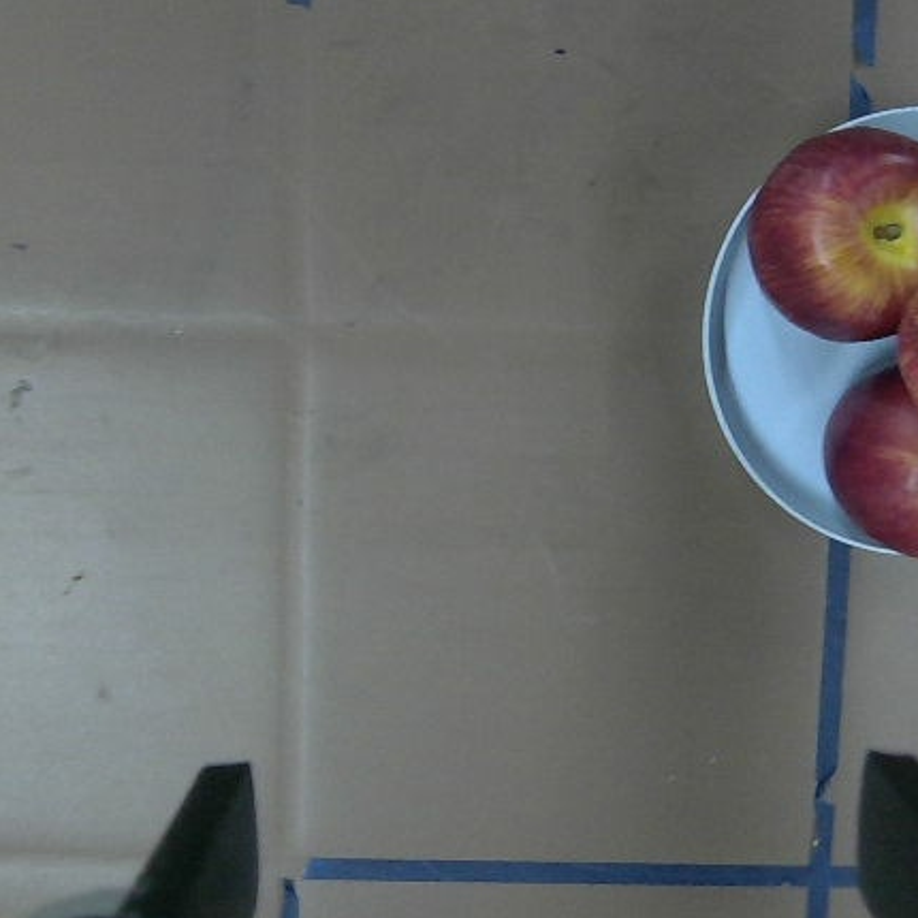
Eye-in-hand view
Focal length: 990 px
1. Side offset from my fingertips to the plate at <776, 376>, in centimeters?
11.0 centimeters right.
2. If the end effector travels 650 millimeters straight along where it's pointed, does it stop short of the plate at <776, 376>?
No.
